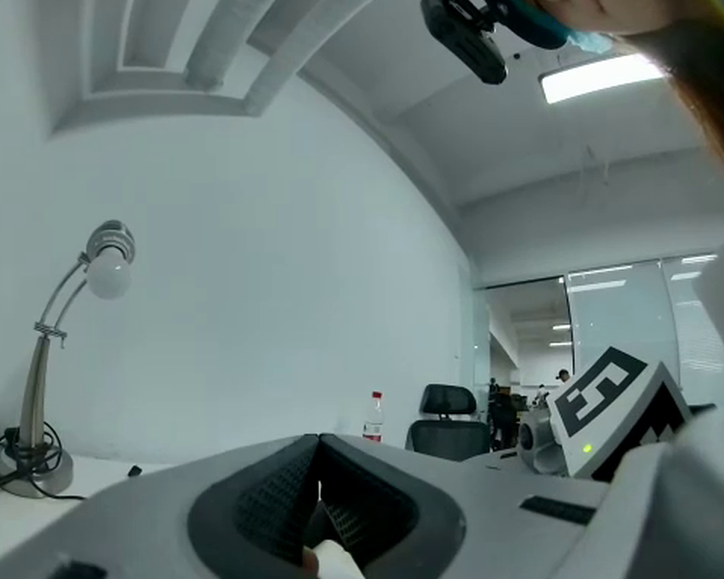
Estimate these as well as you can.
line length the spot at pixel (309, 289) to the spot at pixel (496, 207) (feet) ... 9.5
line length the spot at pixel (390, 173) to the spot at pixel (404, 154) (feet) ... 2.6
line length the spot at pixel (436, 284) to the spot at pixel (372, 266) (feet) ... 2.3
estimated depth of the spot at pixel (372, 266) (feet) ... 3.3
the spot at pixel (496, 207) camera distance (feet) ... 8.8
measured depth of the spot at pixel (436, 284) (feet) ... 5.0
